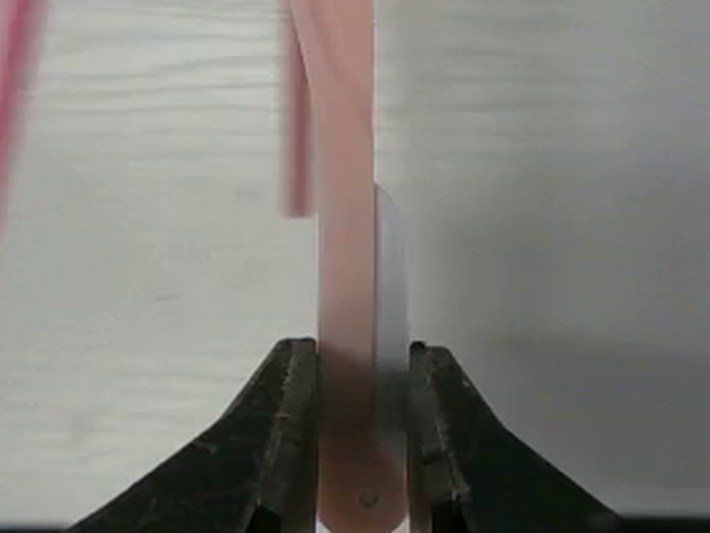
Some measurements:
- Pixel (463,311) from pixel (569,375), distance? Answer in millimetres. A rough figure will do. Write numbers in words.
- Twenty-five millimetres
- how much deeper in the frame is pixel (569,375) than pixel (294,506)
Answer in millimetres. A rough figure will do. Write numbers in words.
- One hundred seven millimetres
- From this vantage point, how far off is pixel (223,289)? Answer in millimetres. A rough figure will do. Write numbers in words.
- Two hundred seventeen millimetres
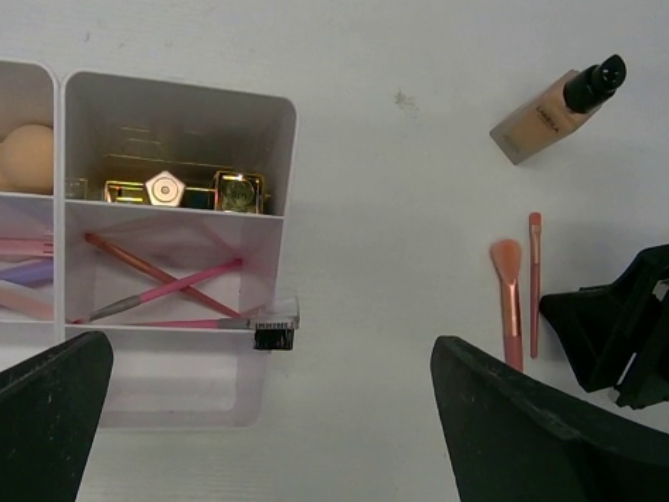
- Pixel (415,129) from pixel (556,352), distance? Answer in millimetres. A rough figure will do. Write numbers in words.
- One hundred eighty-seven millimetres
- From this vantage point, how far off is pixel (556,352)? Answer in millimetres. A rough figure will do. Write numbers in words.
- Three hundred ninety-nine millimetres
